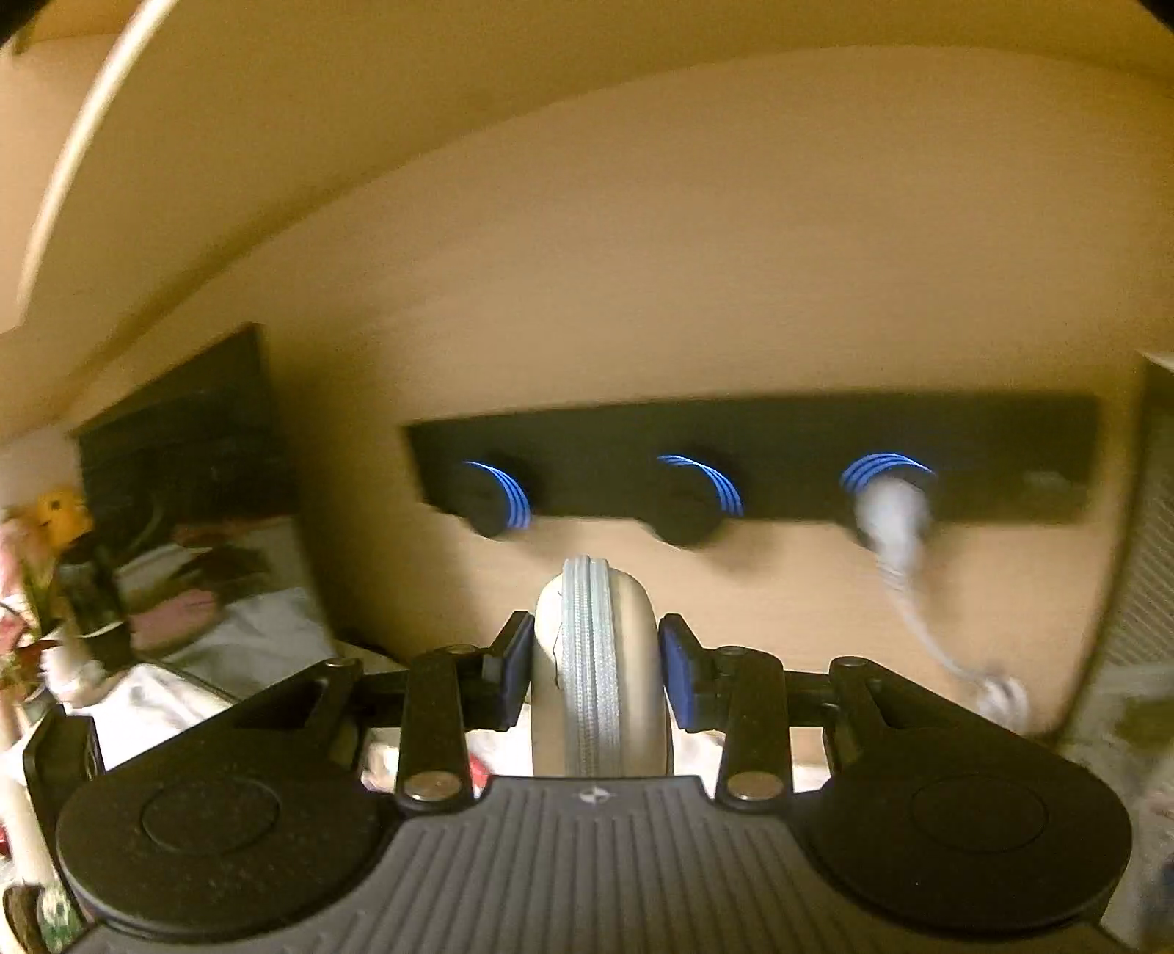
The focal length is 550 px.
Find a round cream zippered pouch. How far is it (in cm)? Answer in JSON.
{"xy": [595, 661], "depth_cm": 11.6}
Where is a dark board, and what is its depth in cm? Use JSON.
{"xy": [184, 441], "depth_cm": 38.8}
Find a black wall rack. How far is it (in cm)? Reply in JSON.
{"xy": [756, 459], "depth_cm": 31.6}
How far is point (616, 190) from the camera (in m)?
0.288
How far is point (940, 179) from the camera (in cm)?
21.4
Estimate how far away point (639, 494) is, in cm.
35.7
